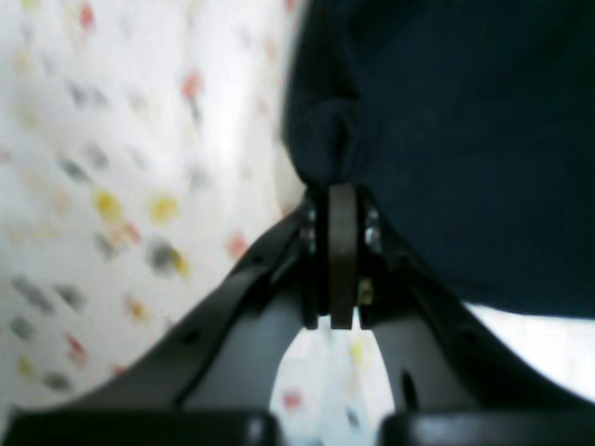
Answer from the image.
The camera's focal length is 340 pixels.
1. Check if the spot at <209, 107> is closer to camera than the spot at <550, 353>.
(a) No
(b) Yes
(a)
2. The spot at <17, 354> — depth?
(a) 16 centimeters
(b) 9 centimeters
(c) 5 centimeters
(a)
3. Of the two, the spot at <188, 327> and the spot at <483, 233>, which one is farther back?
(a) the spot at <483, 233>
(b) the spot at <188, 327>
(a)
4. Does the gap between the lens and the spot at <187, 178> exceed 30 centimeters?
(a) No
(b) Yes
(a)
